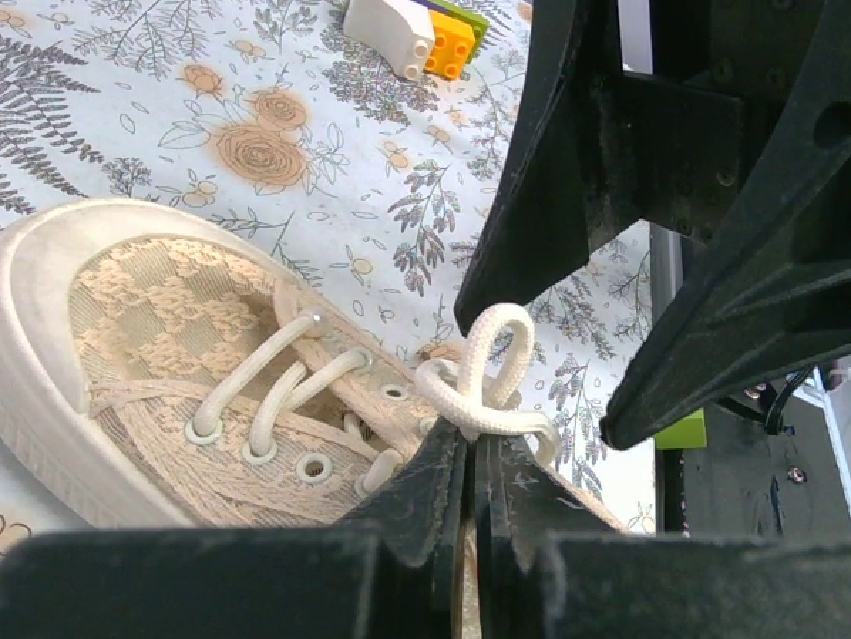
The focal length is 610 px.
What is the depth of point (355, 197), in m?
0.314
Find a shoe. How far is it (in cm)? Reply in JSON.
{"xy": [189, 397], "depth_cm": 16.1}
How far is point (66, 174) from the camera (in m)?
0.243
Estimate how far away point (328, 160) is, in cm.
32.1
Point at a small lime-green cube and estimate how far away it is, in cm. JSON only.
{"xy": [692, 434], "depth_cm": 30.9}
